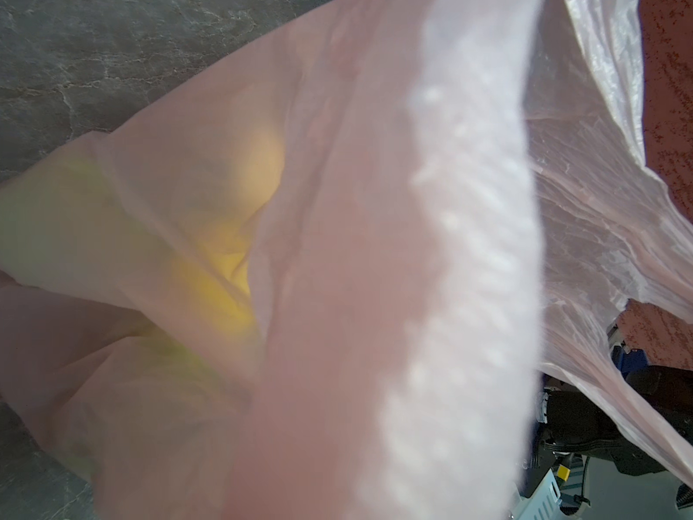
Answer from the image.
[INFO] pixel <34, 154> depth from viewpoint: 180 millimetres
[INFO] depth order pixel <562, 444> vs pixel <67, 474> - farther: pixel <562, 444>
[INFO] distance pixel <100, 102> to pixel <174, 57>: 79 millimetres
